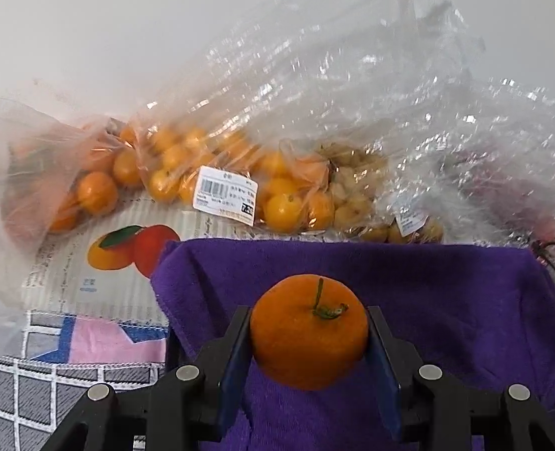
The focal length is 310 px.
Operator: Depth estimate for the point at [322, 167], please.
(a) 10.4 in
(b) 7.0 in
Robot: a
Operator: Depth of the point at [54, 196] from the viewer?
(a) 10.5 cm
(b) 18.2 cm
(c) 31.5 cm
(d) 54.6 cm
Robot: b
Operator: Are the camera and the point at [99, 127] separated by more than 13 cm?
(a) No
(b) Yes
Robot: b
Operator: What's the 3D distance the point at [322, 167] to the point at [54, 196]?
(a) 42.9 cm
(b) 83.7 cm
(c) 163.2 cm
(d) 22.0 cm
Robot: d
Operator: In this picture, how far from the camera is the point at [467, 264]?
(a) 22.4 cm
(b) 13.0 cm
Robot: a
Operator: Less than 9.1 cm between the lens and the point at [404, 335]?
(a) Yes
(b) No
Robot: b
